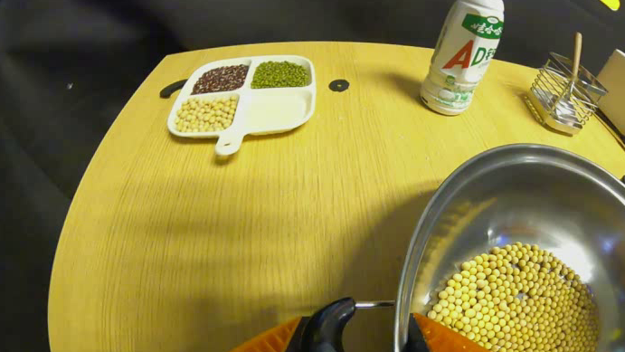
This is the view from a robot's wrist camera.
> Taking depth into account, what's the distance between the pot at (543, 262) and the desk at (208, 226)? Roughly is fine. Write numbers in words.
two hundred ninety millimetres
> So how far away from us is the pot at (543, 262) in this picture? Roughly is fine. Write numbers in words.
one hundred eighty-three millimetres
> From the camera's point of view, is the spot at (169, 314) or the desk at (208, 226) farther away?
the desk at (208, 226)
